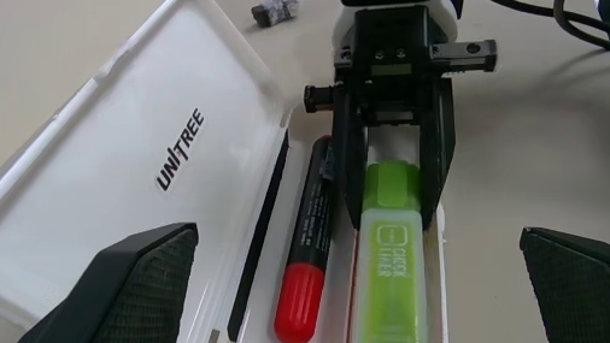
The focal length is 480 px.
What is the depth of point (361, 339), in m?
0.168
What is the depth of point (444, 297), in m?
0.192
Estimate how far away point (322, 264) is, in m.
0.211
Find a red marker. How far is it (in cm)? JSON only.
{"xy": [300, 287], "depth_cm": 20.1}
